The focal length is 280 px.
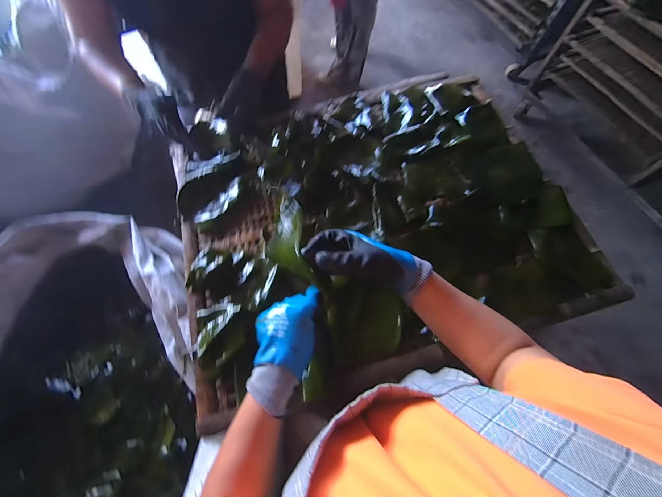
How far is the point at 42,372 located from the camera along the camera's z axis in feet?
3.104

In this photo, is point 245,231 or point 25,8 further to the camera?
point 25,8

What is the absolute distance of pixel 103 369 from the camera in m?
0.976

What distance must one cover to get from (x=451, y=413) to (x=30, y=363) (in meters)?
1.333

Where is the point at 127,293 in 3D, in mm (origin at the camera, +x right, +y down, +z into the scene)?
(-791, 174, 1092)

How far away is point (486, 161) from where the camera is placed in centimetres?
76.5

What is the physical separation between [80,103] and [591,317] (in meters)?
2.720

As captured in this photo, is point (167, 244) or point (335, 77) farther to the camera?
point (335, 77)

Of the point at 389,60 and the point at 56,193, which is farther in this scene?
the point at 389,60

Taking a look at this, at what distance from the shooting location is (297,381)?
34.7 centimetres

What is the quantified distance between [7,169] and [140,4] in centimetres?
146.5

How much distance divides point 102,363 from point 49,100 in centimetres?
102.9

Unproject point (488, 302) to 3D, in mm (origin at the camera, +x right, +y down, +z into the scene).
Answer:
(351, 119, 625)

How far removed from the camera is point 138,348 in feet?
3.513

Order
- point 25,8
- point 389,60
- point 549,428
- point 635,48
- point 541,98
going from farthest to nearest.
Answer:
1. point 389,60
2. point 541,98
3. point 635,48
4. point 25,8
5. point 549,428

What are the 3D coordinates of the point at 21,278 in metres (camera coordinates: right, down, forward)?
(-1.070, 0.103, 0.972)

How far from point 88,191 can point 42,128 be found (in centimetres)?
35.5

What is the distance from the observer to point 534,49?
73.56 inches

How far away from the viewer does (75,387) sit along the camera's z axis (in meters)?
0.937

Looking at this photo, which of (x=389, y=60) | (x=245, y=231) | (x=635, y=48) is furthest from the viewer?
(x=389, y=60)

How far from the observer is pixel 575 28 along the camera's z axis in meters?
1.484

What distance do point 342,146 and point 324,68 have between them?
1625 mm

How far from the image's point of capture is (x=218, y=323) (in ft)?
1.910
